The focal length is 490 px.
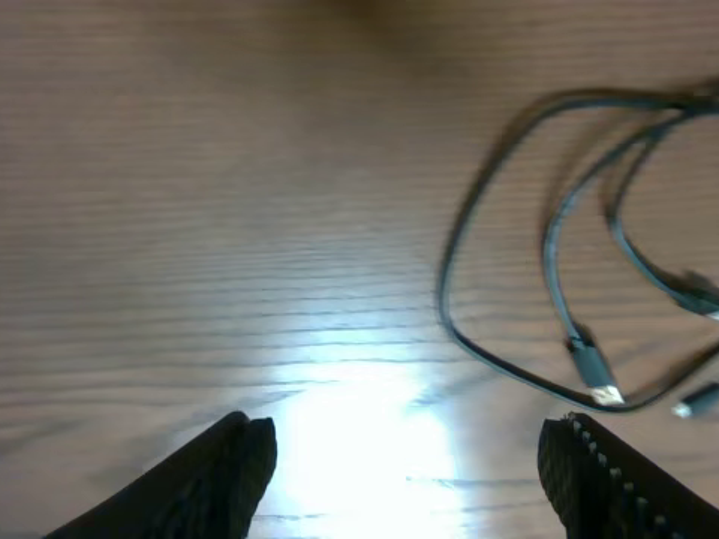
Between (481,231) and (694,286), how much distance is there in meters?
0.13

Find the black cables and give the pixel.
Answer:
[584, 360]

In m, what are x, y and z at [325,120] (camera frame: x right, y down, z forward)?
(-0.014, -0.066, 0.219)

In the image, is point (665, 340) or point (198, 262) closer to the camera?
point (198, 262)

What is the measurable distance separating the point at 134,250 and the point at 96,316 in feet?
0.12

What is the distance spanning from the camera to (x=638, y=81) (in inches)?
8.75

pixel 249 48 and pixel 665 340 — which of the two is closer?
pixel 249 48

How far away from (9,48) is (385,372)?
8.23 inches

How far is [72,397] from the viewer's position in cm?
23.8

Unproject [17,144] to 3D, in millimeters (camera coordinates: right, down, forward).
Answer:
(-140, -51, 214)

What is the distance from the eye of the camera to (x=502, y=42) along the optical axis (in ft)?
0.71

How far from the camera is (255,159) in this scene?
22.1cm

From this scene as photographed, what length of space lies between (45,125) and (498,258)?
0.21 metres

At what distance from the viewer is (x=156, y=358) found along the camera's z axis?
0.775ft

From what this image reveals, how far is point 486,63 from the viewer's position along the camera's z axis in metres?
0.22

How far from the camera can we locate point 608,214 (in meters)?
0.23

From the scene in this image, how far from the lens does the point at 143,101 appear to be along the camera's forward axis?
8.39 inches

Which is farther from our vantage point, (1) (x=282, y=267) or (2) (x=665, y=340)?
(2) (x=665, y=340)
